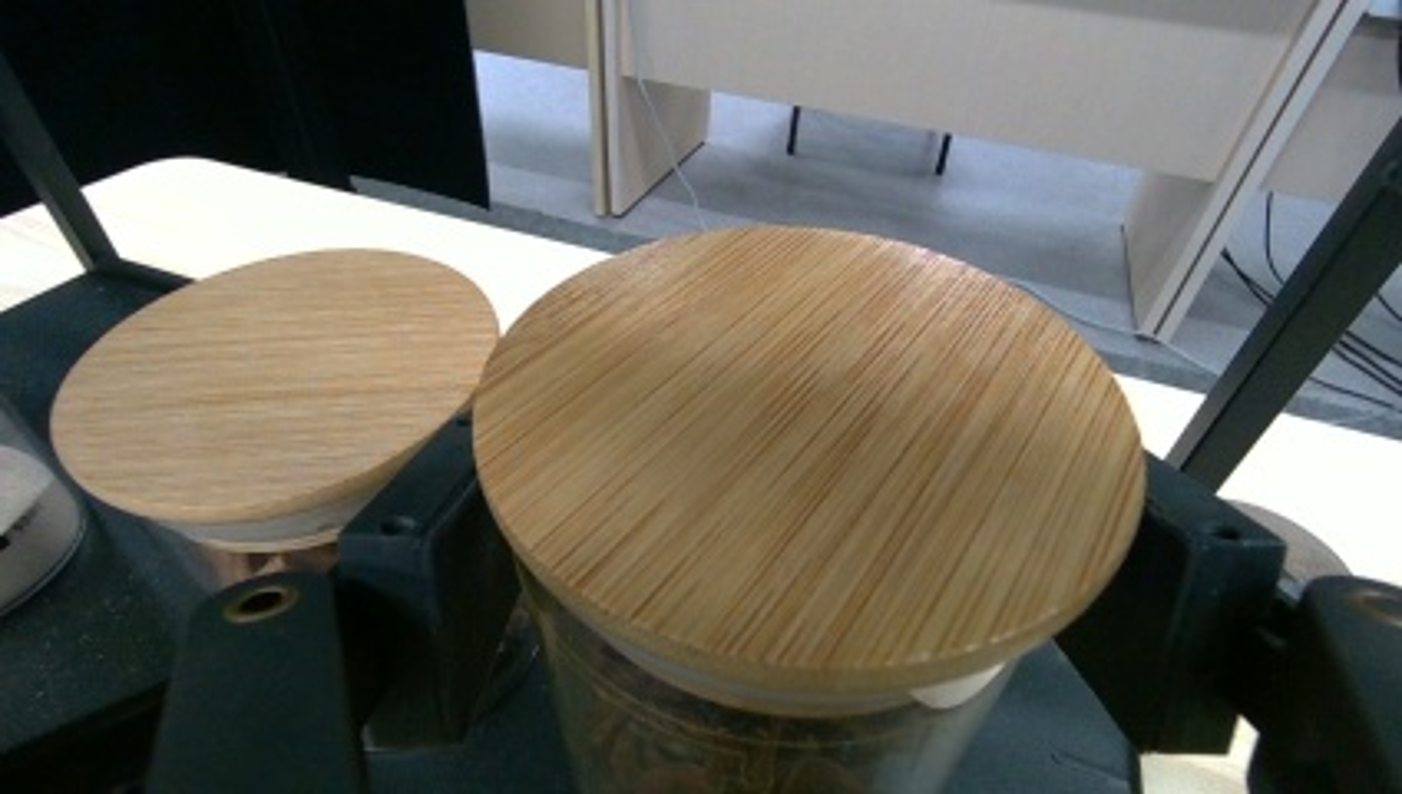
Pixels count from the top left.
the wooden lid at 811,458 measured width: 5.4 cm
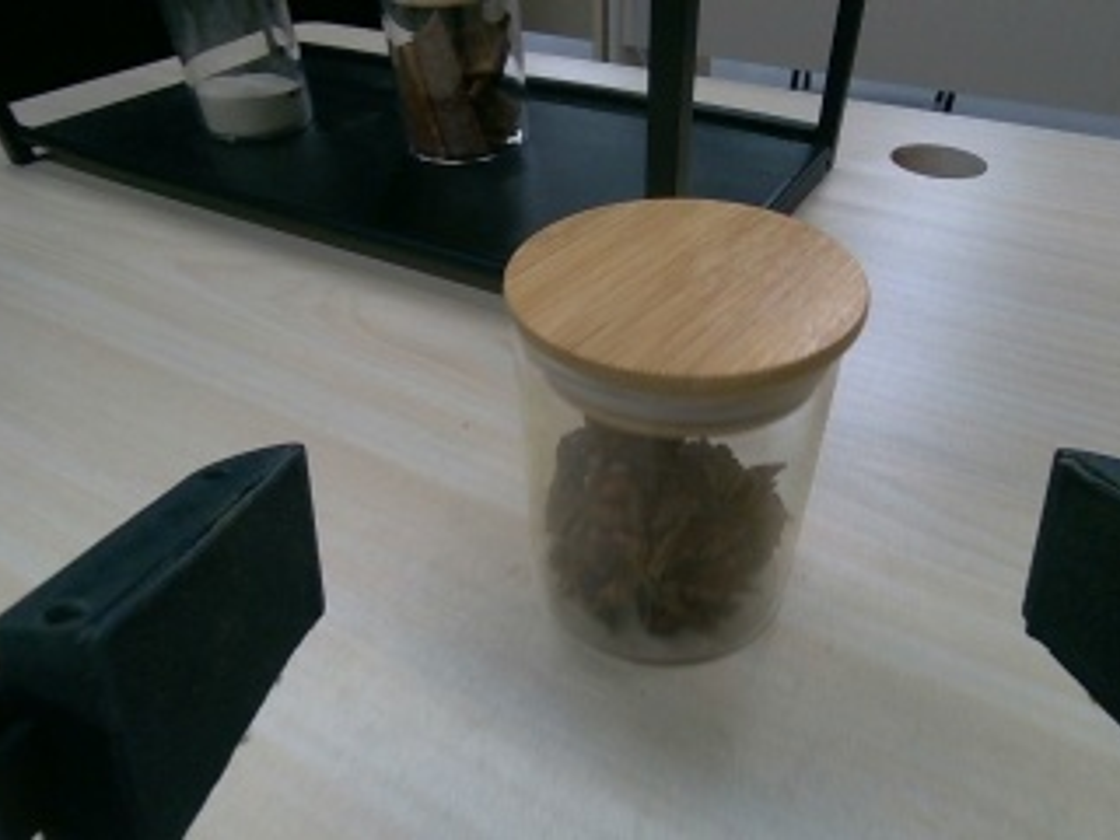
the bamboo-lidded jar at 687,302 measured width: 5.6 cm
